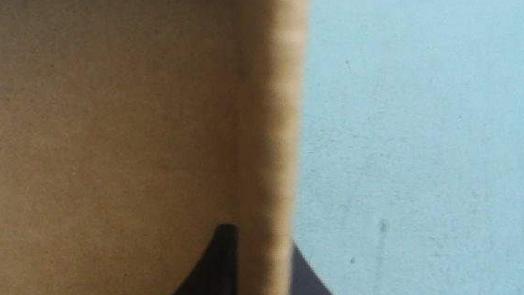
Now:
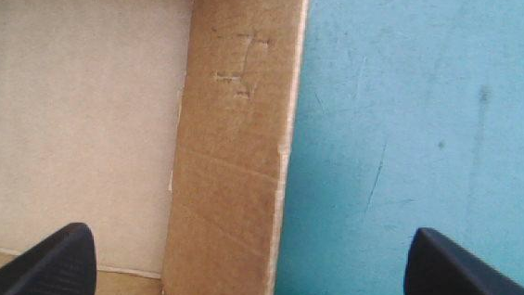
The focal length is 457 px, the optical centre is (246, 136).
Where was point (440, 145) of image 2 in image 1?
[352, 261]
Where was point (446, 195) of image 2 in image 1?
out of view
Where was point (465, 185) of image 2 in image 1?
out of view
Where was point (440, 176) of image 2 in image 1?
[351, 287]
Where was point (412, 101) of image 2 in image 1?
[331, 225]
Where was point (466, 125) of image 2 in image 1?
[370, 247]
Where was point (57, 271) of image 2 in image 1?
on the gripper
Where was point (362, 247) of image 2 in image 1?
out of view
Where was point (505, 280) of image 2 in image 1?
on the gripper
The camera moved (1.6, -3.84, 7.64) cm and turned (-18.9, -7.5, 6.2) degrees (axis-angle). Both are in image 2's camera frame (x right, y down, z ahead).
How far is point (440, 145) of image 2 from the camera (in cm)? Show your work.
Match in image 1: (352, 261)
Lens distortion: small
With the camera's turn undone = (352, 261) rotated by (18.9, 7.5, -6.2) degrees = (418, 94)
Parallax in y = 94 - 145 = -51 px
Pixels from centre = 94 - 136 = -42 px
Depth = (focal length × move down - pixels from centre × move ahead) / parallax = (457 × (-3.84) - (-42) × 7.64) / (-51) = (-1754.88 - (-320.88)) / (-51) = -1434 / (-51) = 28.1 cm
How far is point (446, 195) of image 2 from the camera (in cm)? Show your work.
Match in image 1: out of view, so can't triangulate
Depth by eye ≈ 27.2 cm
